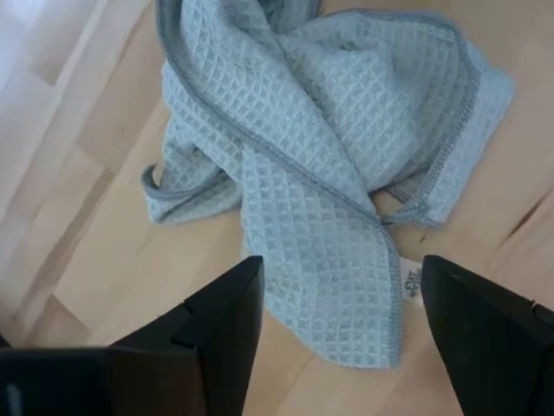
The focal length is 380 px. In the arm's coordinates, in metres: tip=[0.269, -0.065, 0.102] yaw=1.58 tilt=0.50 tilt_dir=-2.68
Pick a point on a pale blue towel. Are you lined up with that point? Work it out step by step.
Pale blue towel: at (337, 106)
Going straight down, the gripper lands at: (368, 264)
Offset right in the picture ≈ -0.014 m
Offset up in the picture ≈ 0.089 m
Picture right, in the arm's axes = (cos(yaw), sin(yaw)) = (cos(1.58), sin(1.58)) = (-0.009, 1.000)
Picture up, in the arm's axes = (-sin(yaw), cos(yaw)) = (-1.000, -0.009)
Move = offset right × picture right + offset up × picture up = -0.014 × (-0.009, 1.000) + 0.089 × (-1.000, -0.009) = (-0.089, -0.015) m
Target = tip + move = (0.269, -0.065) + (-0.089, -0.015) = (0.180, -0.080) m
Length of the move = √((-0.089)² + (-0.015)²) = 0.090 m
Lined up (within 0.02 m)? 0.090 ≥ 0.02, so no
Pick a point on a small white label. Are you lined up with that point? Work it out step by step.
Small white label: at (409, 265)
Going straight down, the gripper lands at: (368, 264)
Offset right in the picture ≈ 0.023 m
Offset up in the picture ≈ -0.001 m
Picture right, in the arm's axes = (cos(yaw), sin(yaw)) = (cos(1.58), sin(1.58)) = (-0.009, 1.000)
Picture up, in the arm's axes = (-sin(yaw), cos(yaw)) = (-1.000, -0.009)
Move = offset right × picture right + offset up × picture up = 0.023 × (-0.009, 1.000) + (-0.001) × (-1.000, -0.009) = (0.001, 0.023) m
Target = tip + move = (0.269, -0.065) + (0.001, 0.023) = (0.270, -0.042) m
Length of the move = √(0.001² + 0.023²) = 0.023 m
Lined up (within 0.02 m)? 0.023 ≥ 0.02, so no
